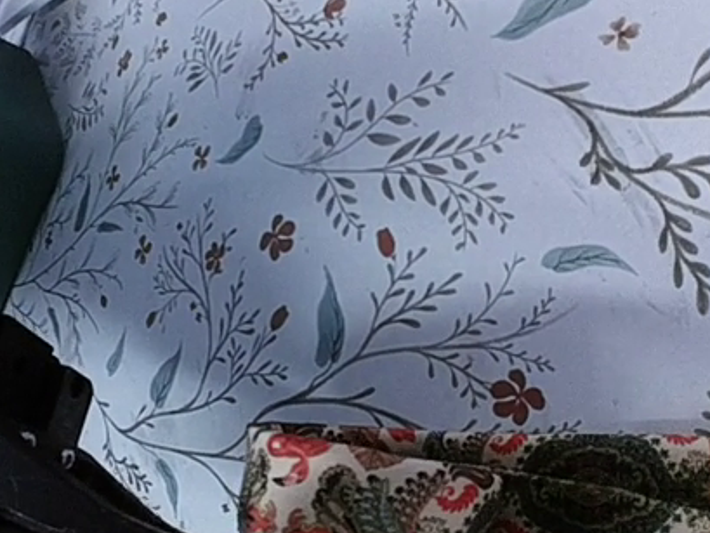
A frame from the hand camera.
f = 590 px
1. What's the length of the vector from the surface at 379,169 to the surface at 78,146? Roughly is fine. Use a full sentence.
The surface at 379,169 and the surface at 78,146 sit about 24 centimeters from each other.
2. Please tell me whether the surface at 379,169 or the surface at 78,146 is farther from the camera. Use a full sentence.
Of the surface at 379,169 and the surface at 78,146, the one sitting further away is the surface at 78,146.
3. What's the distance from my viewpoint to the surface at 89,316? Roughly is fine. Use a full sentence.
The camera is separated from the surface at 89,316 by 29 centimeters.
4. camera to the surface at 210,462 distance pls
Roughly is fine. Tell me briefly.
The depth of the surface at 210,462 is 21 centimeters.
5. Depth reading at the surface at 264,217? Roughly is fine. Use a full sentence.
Relative to the camera, the surface at 264,217 sits at a depth of 22 centimeters.
